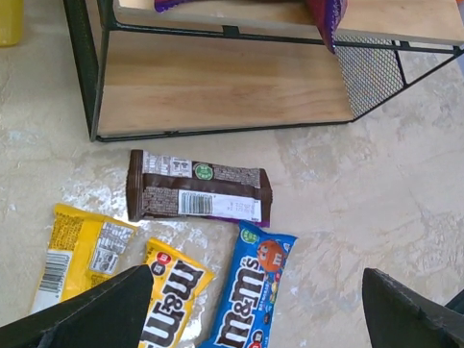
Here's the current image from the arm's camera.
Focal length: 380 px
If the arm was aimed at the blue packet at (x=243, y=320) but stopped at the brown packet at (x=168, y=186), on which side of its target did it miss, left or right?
Left.

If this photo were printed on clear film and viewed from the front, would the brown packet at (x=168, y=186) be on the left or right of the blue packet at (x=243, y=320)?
Left.

